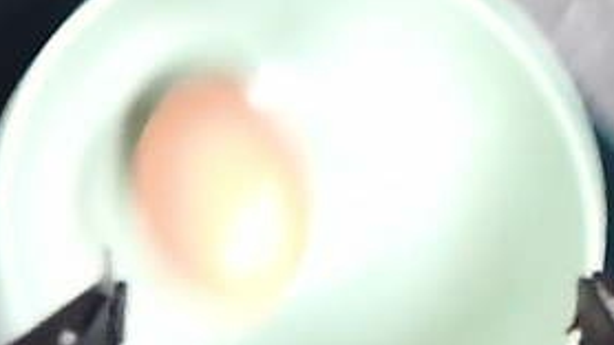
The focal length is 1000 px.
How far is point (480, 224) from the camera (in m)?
0.260
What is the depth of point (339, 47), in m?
0.265
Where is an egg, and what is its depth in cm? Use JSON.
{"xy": [215, 166], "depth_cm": 26.7}
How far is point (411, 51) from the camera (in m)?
0.259
